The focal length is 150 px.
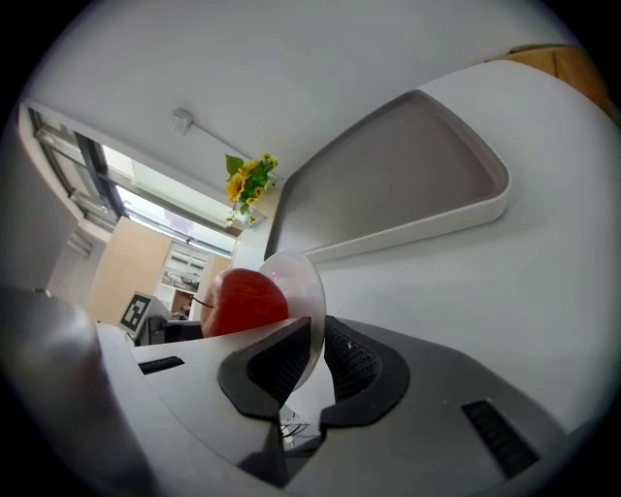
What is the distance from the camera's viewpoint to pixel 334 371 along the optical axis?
0.087 meters

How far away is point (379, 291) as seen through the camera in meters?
0.141

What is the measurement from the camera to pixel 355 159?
0.742ft

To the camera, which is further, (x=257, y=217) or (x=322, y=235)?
(x=257, y=217)

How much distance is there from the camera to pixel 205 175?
0.595 meters

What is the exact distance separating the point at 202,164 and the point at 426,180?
844 mm

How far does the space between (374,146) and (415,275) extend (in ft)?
0.685

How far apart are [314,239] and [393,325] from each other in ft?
0.532

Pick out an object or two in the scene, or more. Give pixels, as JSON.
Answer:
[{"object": "plate", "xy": [303, 292]}, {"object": "apple", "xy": [245, 301]}]

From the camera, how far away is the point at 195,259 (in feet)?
4.651

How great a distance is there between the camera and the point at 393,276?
0.137m

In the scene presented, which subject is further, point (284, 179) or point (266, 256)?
point (284, 179)

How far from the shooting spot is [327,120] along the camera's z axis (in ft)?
1.331

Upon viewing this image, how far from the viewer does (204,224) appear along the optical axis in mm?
1422

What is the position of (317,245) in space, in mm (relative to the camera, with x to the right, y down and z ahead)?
(2, -3, 225)

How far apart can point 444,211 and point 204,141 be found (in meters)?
0.782

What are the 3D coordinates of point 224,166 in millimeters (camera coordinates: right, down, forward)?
(-429, -376, 567)
